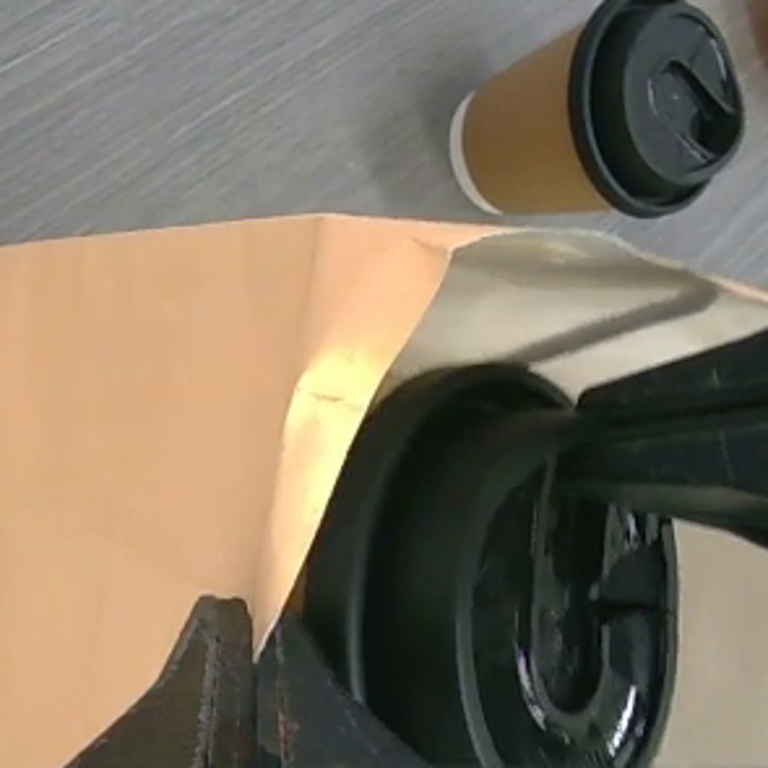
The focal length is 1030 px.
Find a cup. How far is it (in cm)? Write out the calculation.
Location: (618, 115)
Edge pixels: (546, 45), (662, 214)
Span in pixels = √((662 - 546)² + (214 - 45)²) = 205 px
Real span ≈ 8.4 cm
Distance from the camera = focal length · real span / span in pixels = 1030 · 8.4 / 205 = 42.2 cm
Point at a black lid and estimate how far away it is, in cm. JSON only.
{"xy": [652, 76], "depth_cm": 39.6}
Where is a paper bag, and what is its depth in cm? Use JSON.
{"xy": [102, 428], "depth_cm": 18.2}
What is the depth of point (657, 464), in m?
0.148
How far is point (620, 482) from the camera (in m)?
0.154
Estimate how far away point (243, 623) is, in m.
0.130
